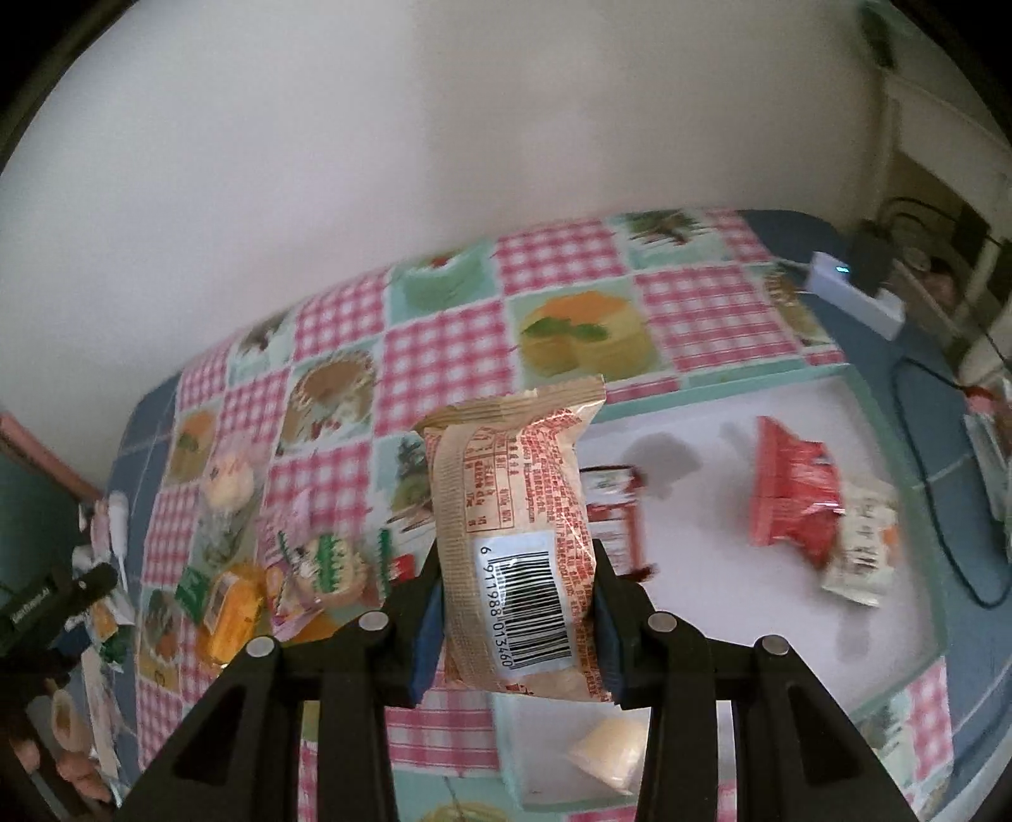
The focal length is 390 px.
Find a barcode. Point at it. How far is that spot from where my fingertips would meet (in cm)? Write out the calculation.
Where the fingertips would meet: pixel (515, 553), depth ≈ 12.9 cm
Barcode: pixel (532, 618), depth ≈ 9.0 cm
Ahead = object depth - fingertip depth = 9.0 - 12.9 = -3.9 cm
Right of the fingertips ≈ 0.4 cm
Down from the fingertips ≈ 0.6 cm
Total distance = √(ahead² + right² + down²) = √((-3.9)² + 0.4² + 0.6²) = 4.0 cm
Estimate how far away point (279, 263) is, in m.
0.392
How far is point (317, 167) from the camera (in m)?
0.304
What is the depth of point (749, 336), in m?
0.276
